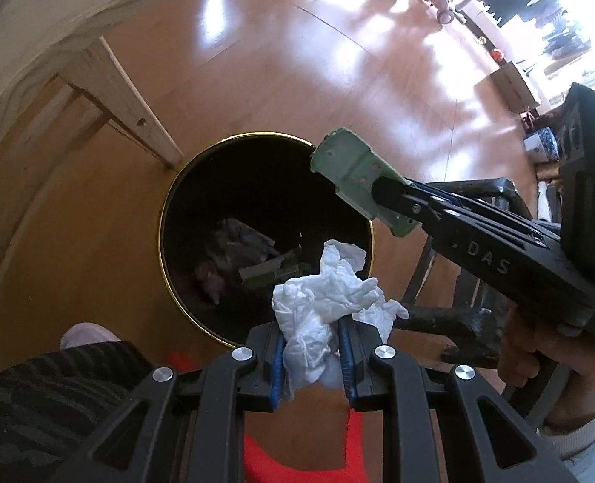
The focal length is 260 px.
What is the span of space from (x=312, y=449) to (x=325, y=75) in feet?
3.509

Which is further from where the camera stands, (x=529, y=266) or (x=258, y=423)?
(x=258, y=423)

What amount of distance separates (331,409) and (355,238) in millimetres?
452

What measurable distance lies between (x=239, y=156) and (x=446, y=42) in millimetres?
1982

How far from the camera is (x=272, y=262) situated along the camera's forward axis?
1.503 ft

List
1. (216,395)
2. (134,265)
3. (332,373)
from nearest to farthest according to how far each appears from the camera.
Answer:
(216,395), (332,373), (134,265)

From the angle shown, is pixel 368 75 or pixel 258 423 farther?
pixel 368 75

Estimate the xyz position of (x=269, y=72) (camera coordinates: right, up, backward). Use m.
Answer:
(-0.086, 0.479, -0.629)

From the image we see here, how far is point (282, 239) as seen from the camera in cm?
48.7

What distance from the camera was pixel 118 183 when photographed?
1.475 ft

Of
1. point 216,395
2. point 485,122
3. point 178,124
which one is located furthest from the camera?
point 485,122

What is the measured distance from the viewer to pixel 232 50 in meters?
0.594

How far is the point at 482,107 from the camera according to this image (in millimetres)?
1188

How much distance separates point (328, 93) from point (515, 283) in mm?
769

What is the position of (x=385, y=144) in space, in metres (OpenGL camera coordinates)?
(0.272, 0.302, -0.743)

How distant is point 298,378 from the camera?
0.086 metres

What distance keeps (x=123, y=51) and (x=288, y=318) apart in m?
0.833

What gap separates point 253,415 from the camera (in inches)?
18.76

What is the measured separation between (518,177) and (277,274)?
1752 millimetres

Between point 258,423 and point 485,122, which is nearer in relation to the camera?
point 258,423

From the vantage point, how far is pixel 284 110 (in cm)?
62.7

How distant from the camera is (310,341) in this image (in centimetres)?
9.2

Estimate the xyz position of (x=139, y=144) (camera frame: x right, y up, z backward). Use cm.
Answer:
(-35.2, 21.2, -47.3)
